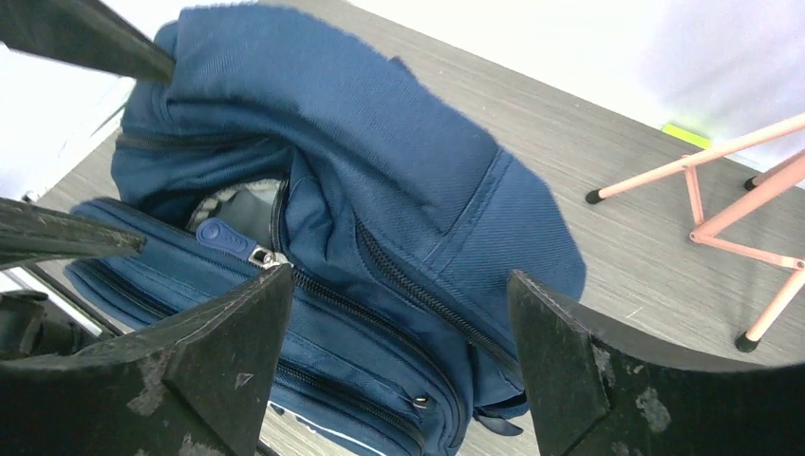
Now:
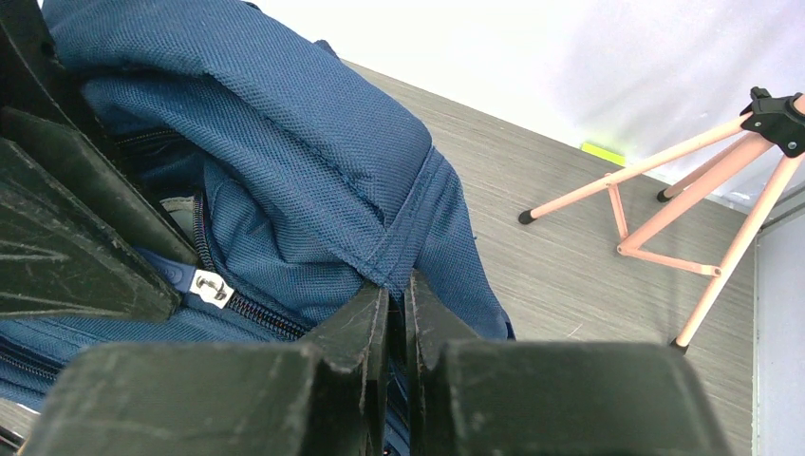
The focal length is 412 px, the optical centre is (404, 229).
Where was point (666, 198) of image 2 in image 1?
[754, 186]
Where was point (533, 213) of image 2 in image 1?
[602, 193]
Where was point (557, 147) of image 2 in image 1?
[635, 128]
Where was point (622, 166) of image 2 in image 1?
[703, 149]
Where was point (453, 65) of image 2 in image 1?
[531, 39]
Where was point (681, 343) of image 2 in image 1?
[751, 337]
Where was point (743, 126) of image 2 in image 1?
out of view
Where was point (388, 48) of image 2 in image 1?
[467, 22]
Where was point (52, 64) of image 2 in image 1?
moved
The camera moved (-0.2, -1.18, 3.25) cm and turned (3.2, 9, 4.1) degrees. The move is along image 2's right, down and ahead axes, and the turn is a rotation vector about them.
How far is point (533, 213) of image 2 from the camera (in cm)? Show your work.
In image 1: (602, 193)
Lens distortion: small
With the camera's turn undone = (602, 193) rotated by (-3.2, -9, -4.1) degrees = (525, 207)
Disparity in x = 525 - 533 = -8 px, too small to triangulate
Depth: about 60.2 cm
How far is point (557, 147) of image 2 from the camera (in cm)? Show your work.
In image 1: (635, 128)
Lens distortion: small
With the camera's turn undone = (635, 128) rotated by (-3.2, -9, -4.1) degrees = (548, 145)
Disparity in x = 548 - 557 = -9 px, too small to triangulate
Depth: about 70.9 cm
